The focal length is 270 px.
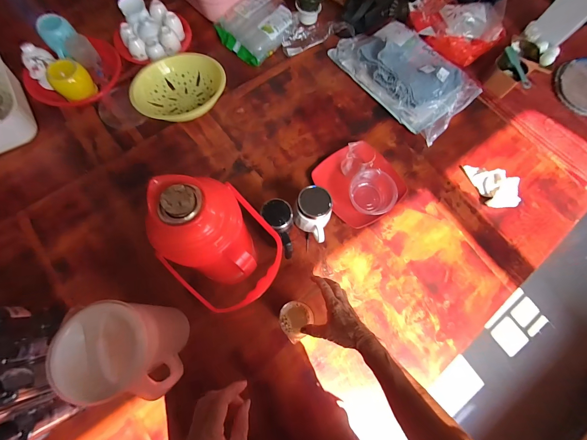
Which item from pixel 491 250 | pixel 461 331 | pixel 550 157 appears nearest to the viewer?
pixel 461 331

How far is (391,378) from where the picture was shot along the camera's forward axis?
378mm

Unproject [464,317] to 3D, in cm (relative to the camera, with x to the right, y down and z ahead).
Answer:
(40.2, 23.0, 62.7)

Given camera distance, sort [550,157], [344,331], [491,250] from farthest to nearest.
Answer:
1. [550,157]
2. [491,250]
3. [344,331]

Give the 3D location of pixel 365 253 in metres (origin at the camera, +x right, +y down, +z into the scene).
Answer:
(0.176, 0.082, 0.657)

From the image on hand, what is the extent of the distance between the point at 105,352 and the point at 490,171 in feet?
2.984

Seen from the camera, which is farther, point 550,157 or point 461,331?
point 550,157

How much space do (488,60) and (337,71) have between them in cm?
46.8

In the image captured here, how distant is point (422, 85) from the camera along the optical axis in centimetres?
76.0

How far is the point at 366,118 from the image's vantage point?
2.574ft

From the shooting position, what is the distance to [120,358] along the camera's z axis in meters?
0.360

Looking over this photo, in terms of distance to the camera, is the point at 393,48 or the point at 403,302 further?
the point at 393,48

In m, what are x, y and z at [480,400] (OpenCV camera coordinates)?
(0.840, 0.811, 1.198)

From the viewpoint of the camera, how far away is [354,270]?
644mm

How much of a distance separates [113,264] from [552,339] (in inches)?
60.49

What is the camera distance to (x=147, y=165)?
2.285 ft

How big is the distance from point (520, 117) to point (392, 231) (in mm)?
572

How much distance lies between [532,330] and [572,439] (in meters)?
0.414

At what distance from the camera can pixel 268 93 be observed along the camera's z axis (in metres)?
0.797

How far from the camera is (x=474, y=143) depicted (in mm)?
779

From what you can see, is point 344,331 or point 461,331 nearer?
point 344,331

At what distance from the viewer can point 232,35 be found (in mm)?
848

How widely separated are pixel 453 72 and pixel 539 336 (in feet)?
3.532
